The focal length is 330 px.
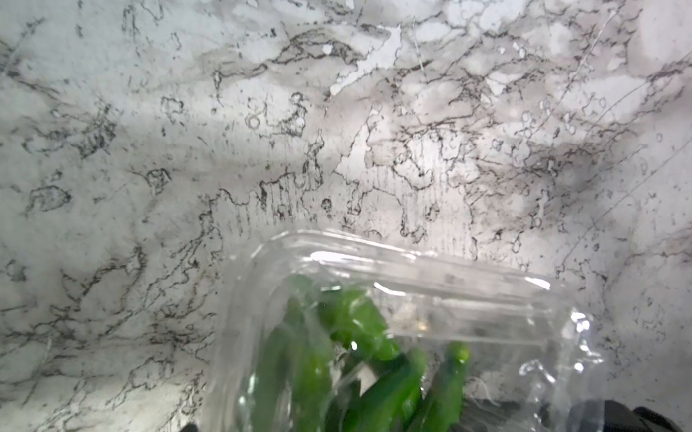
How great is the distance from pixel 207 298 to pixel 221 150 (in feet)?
0.191

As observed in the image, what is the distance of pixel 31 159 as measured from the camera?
11.2 cm

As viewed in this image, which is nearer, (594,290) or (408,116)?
(408,116)

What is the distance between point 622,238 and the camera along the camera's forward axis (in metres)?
0.223

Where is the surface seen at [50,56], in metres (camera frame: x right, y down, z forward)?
(-0.107, -0.054, 0.116)

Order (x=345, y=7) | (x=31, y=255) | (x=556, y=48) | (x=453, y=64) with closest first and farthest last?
(x=31, y=255)
(x=345, y=7)
(x=453, y=64)
(x=556, y=48)

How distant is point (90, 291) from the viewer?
0.383ft

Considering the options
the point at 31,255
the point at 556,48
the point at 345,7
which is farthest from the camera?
the point at 556,48

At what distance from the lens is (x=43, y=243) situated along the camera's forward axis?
11.2 cm

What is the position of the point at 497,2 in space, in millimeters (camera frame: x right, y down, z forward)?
(76, -102, 192)

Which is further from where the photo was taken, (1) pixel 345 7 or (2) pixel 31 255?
(1) pixel 345 7

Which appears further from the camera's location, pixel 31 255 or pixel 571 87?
pixel 571 87

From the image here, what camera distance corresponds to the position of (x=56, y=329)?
4.40 inches

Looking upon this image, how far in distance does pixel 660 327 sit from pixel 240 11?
306mm

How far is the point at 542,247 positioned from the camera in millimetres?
200

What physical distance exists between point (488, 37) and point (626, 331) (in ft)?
0.620

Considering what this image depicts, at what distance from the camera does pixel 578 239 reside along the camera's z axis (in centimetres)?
21.0

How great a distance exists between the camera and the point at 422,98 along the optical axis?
0.174 meters

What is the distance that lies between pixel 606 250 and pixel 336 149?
0.590 ft

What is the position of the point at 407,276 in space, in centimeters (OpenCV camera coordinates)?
(3.0, 2.9, 16.8)

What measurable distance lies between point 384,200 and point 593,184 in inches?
5.38

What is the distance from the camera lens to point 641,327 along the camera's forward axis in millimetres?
229

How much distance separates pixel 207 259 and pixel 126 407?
0.064 meters
